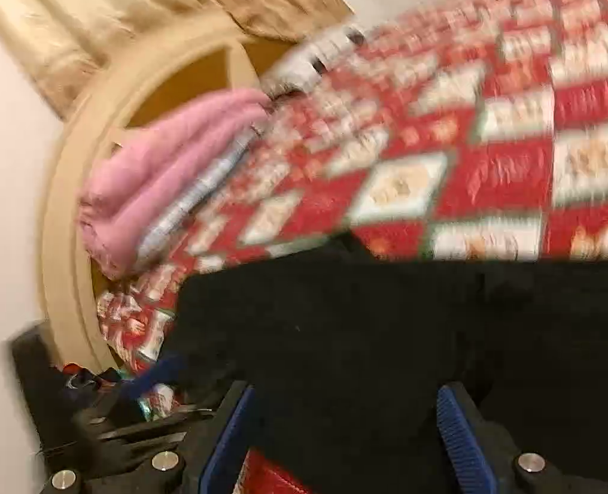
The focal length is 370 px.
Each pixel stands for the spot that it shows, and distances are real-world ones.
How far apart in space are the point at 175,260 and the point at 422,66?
0.569m

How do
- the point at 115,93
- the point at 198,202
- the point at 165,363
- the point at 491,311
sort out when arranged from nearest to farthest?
the point at 491,311, the point at 165,363, the point at 198,202, the point at 115,93

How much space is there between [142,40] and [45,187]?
0.625 metres

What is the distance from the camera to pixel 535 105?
0.286 meters

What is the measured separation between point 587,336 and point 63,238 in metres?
1.206

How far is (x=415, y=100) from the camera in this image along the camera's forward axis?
1.511ft

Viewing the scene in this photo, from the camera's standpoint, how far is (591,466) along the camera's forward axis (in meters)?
0.089

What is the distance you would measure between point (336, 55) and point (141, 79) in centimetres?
69.2

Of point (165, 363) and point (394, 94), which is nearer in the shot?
point (165, 363)

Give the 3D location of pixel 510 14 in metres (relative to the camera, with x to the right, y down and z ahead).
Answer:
(0.392, -0.494, 0.551)

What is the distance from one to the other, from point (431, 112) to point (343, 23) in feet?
5.514

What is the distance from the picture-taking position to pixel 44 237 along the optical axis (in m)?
0.921

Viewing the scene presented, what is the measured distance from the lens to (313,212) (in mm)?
393

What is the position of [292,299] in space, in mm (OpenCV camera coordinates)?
(-9, 41, 288)

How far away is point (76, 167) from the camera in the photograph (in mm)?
986

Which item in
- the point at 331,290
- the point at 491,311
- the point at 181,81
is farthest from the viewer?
the point at 181,81

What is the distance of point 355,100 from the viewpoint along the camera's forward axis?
2.123 feet

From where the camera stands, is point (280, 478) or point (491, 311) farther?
point (280, 478)

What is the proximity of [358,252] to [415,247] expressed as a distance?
4.4 centimetres

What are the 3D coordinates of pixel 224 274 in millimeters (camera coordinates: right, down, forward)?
(-86, 28, 390)

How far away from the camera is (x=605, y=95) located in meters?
0.223

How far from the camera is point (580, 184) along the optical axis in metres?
0.188

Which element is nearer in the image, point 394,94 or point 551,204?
point 551,204
